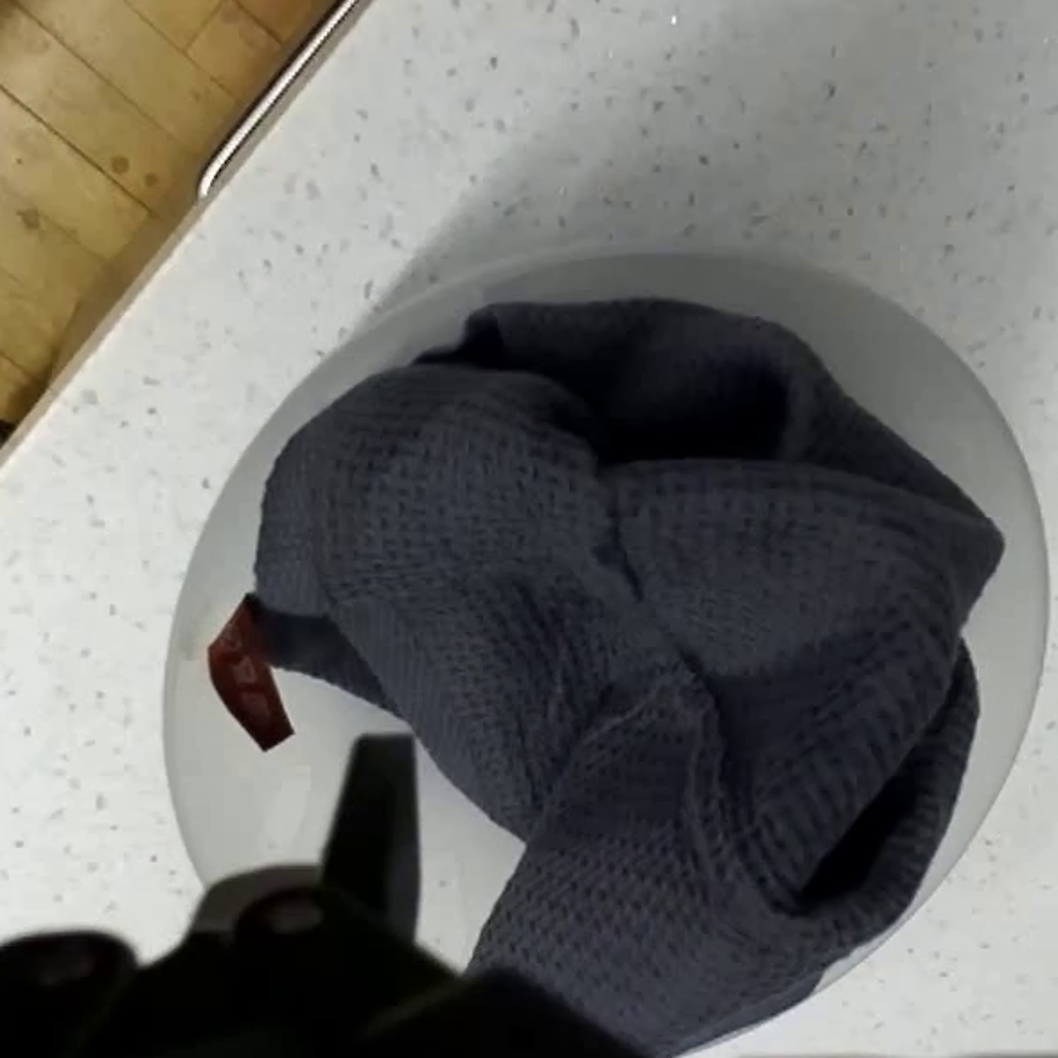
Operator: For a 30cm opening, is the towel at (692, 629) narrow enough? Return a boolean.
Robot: true
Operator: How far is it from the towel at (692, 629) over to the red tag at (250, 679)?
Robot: 9.9cm
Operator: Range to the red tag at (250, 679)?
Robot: 29.4cm
